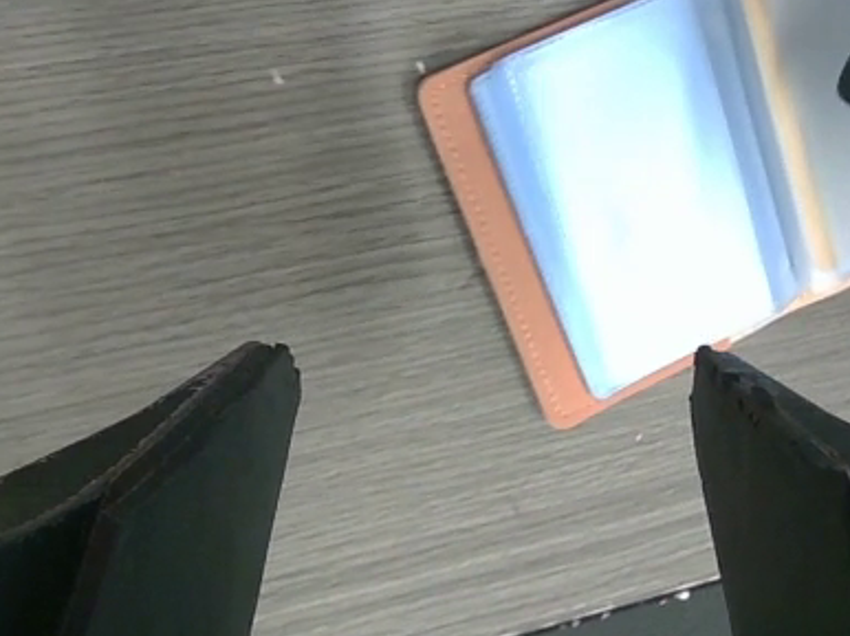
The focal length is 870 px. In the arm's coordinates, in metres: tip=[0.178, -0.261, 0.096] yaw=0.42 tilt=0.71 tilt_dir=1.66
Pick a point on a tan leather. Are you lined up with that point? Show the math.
Tan leather: at (445, 100)
Going straight down, the gripper lands at: (407, 274)
Error right in the image ≈ 0.009 m
Error up in the image ≈ 0.045 m
Image right, in the arm's axes = (cos(yaw), sin(yaw)) = (cos(0.42), sin(0.42)) = (0.913, 0.408)
Image up, in the arm's axes = (-sin(yaw), cos(yaw)) = (-0.408, 0.913)
Move = error right · image right + error up · image up = 0.009 · (0.913, 0.408) + 0.045 · (-0.408, 0.913) = (-0.010, 0.045) m
Goal = tip + move = (0.178, -0.261) + (-0.010, 0.045) = (0.168, -0.216) m
Length of the move = √((-0.010)² + 0.045²) = 0.046 m
Lined up (within 0.02 m)? 0.046 ≥ 0.02, so no
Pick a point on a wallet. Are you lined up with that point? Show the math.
Wallet: at (666, 177)
Going straight down, the gripper lands at: (407, 274)
Error right in the image ≈ 0.068 m
Error up in the image ≈ 0.025 m
Image right, in the arm's axes = (cos(yaw), sin(yaw)) = (cos(0.42), sin(0.42)) = (0.913, 0.408)
Image up, in the arm's axes = (-sin(yaw), cos(yaw)) = (-0.408, 0.913)
Move = error right · image right + error up · image up = 0.068 · (0.913, 0.408) + 0.025 · (-0.408, 0.913) = (0.052, 0.051) m
Goal = tip + move = (0.178, -0.261) + (0.052, 0.051) = (0.230, -0.210) m
Length of the move = √(0.052² + 0.051²) = 0.073 m
Lined up (within 0.02 m)? 0.073 ≥ 0.02, so no
